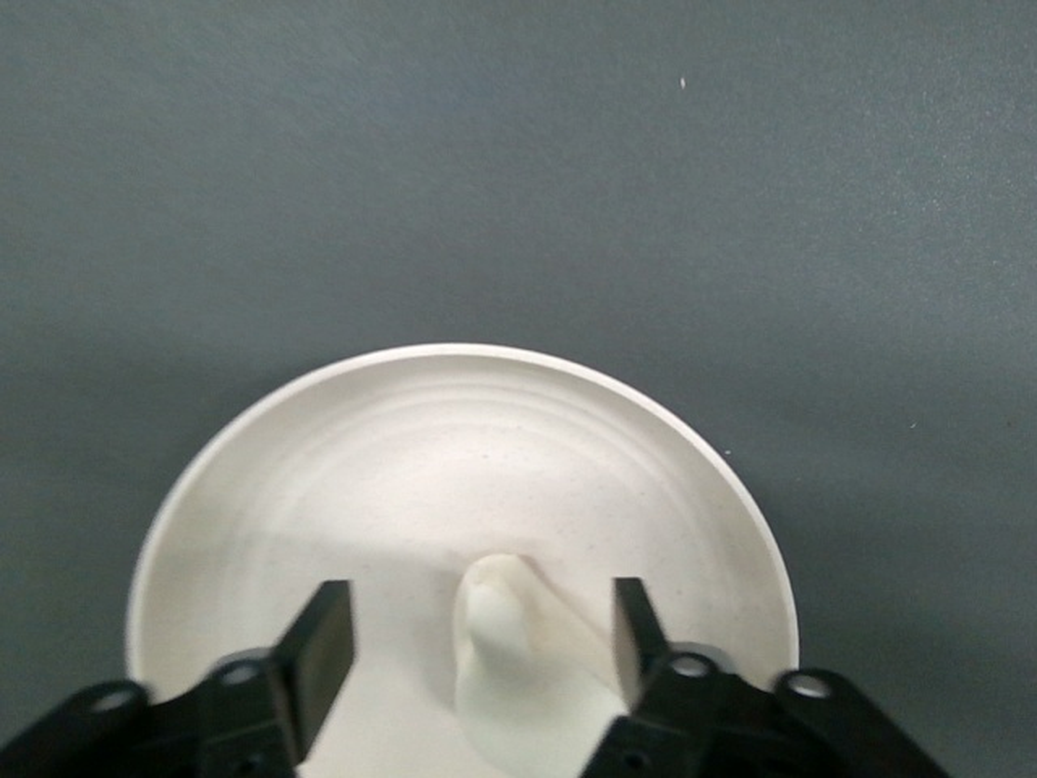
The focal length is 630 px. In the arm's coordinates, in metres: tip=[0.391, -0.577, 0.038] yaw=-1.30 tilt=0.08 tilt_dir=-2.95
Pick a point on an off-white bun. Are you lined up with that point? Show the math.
Off-white bun: pixel (519, 657)
Going straight down, the gripper lands at: (489, 589)
Offset right in the image ~ 0.008 m
Offset up in the image ~ -0.022 m
Image right, in the arm's axes = (cos(yaw), sin(yaw)) = (cos(-1.30), sin(-1.30)) = (0.267, -0.964)
Image up, in the arm's axes = (-sin(yaw), cos(yaw)) = (0.964, 0.267)
Move = offset right * image right + offset up * image up = 0.008 * (0.267, -0.964) + (-0.022) * (0.964, 0.267) = (-0.019, -0.014) m
Goal = tip + move = (0.391, -0.577) + (-0.019, -0.014) = (0.372, -0.591) m
Length of the move = sqrt((-0.019)**2 + (-0.014)**2) = 0.024 m
Lined up (within 0.02 m)? 0.024 >= 0.02, so no
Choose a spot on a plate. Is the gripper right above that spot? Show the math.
Plate: pixel (407, 440)
Going straight down, the gripper lands at: (489, 589)
Offset right in the image ~ -0.025 m
Offset up in the image ~ 0.044 m
Image right, in the arm's axes = (cos(yaw), sin(yaw)) = (cos(-1.30), sin(-1.30)) = (0.267, -0.964)
Image up, in the arm's axes = (-sin(yaw), cos(yaw)) = (0.964, 0.267)
Move = offset right * image right + offset up * image up = -0.025 * (0.267, -0.964) + 0.044 * (0.964, 0.267) = (0.036, 0.036) m
Goal = tip + move = (0.391, -0.577) + (0.036, 0.036) = (0.427, -0.541) m
Length of the move = sqrt(0.036**2 + 0.036**2) = 0.051 m
Lined up (within 0.02 m)? 0.051 >= 0.02, so no
